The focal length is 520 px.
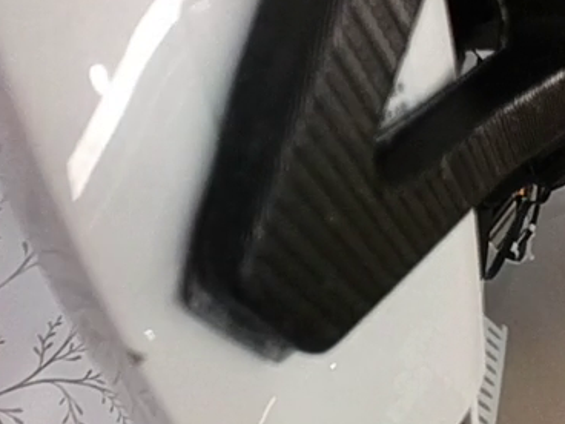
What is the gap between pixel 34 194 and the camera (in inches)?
1.22

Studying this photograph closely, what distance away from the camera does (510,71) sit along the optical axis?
2.31 inches

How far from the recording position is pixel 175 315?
37 millimetres

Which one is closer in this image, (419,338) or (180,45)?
(180,45)

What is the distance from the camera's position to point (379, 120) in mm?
39

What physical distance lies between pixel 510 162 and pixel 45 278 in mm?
216

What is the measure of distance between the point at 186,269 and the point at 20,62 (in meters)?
0.018

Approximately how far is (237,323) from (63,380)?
20.2cm

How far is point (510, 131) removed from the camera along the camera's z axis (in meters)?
0.053

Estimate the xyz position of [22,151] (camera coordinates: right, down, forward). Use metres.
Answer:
(-0.016, -0.004, 0.030)

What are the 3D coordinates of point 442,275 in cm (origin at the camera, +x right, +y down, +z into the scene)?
(2.1, 0.8, 6.7)

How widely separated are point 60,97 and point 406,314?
0.154ft

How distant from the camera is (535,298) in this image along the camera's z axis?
17.77 inches

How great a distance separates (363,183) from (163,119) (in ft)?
0.051

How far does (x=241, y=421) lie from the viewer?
0.141 feet

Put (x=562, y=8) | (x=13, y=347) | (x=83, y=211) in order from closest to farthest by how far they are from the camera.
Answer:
(x=83, y=211), (x=562, y=8), (x=13, y=347)

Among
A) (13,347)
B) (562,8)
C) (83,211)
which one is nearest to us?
(83,211)

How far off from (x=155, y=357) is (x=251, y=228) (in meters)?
0.012

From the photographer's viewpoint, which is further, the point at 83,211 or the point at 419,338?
the point at 419,338

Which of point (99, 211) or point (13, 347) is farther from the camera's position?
point (13, 347)

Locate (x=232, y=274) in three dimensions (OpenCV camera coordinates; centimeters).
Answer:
(-0.3, 0.4, 3.4)

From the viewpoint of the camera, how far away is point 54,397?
202 mm

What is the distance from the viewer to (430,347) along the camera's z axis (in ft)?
0.222
